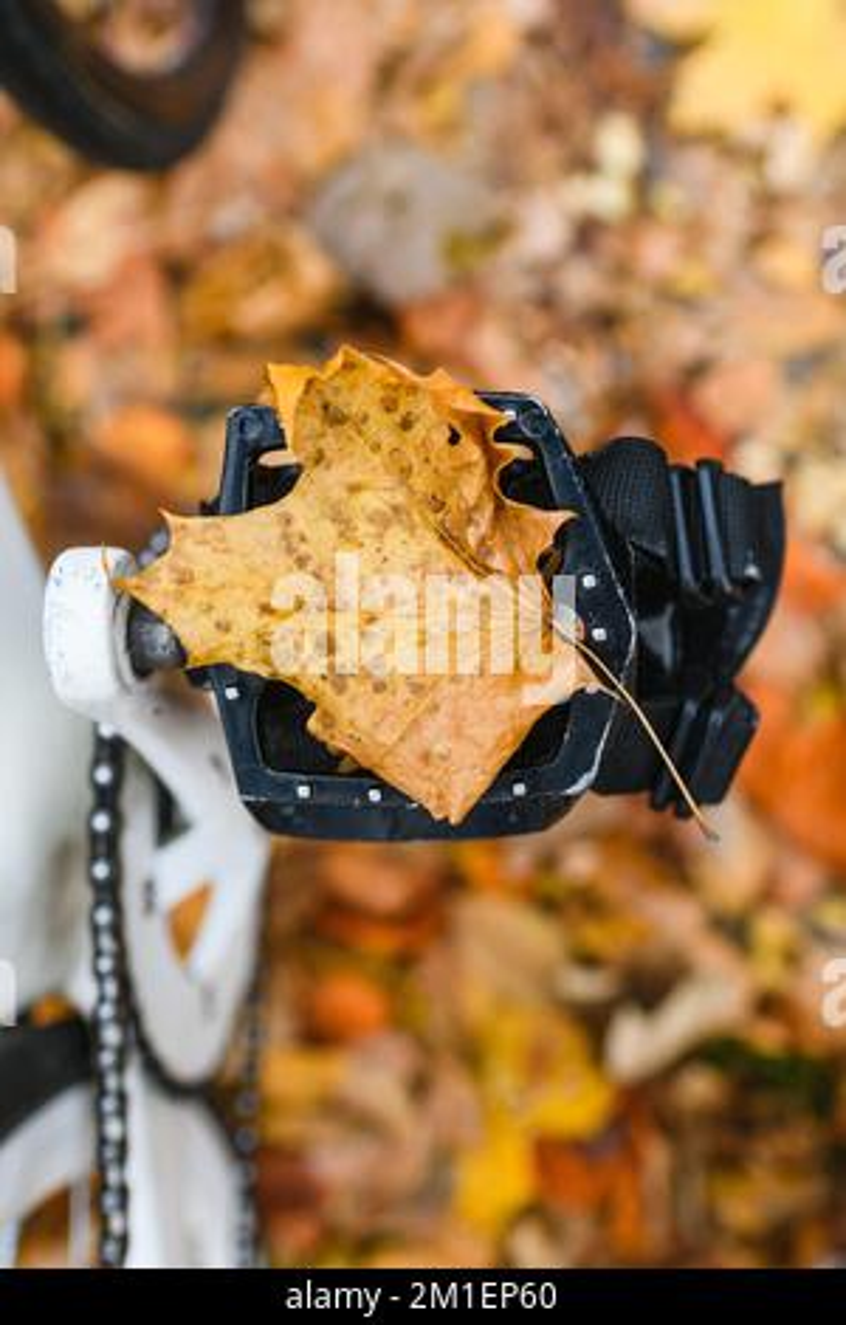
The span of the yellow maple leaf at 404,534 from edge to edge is 10.5 centimetres.
